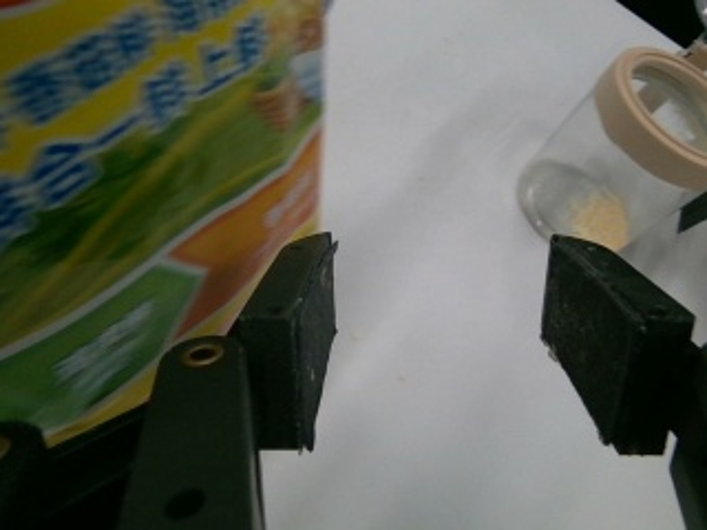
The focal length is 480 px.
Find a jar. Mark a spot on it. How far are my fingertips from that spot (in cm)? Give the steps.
Where the fingertips would meet: at (436, 273), depth ≈ 11.2 cm
Jar: at (652, 142), depth ≈ 21.4 cm
Ahead = object depth - fingertip depth = 21.4 - 11.2 = 10.2 cm
Right of the fingertips ≈ 10.7 cm
Down from the fingertips ≈ -5.7 cm
Straight-line distance = sqrt(ahead^2 + right^2 + down^2) = sqrt(10.2^2 + 10.7^2 + (-5.7)^2) = 15.8 cm
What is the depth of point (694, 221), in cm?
28.6
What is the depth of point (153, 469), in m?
0.052
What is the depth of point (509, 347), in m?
0.248
